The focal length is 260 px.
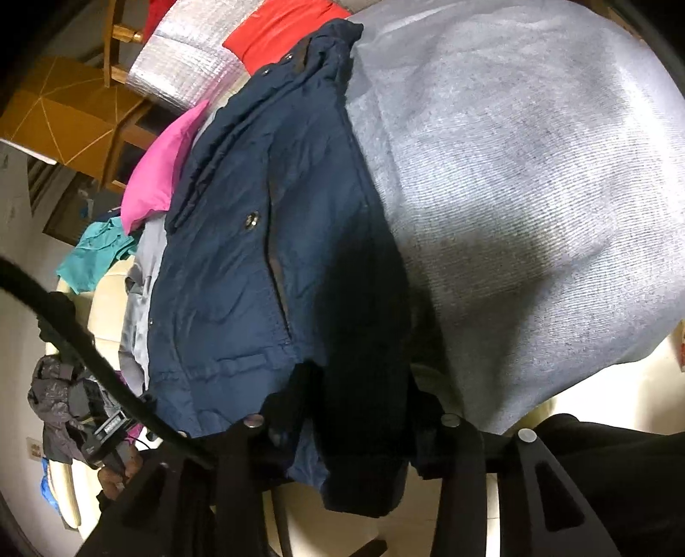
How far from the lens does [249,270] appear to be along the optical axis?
0.14 meters

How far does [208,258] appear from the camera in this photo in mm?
182

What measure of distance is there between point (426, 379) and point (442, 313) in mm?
29

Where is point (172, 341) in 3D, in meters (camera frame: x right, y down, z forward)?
(-0.180, 0.041, 0.228)

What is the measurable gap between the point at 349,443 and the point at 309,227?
0.304 ft

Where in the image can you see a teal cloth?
(94,256)

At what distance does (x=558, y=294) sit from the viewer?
6.9 cm

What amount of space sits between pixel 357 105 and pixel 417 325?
0.14m

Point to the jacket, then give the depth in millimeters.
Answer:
(240, 279), 144 millimeters

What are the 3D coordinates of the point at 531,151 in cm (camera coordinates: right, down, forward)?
(6.9, -5.6, 6.9)

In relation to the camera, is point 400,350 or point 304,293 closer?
point 400,350

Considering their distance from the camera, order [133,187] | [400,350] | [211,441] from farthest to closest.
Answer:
[133,187] → [400,350] → [211,441]

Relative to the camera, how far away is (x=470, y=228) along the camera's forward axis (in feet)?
0.28

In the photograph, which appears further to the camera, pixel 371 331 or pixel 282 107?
pixel 282 107

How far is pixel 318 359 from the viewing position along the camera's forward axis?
107 mm

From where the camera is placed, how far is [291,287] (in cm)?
11.9

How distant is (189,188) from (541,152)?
432mm

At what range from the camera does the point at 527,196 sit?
7.2 centimetres

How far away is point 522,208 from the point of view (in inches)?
2.87
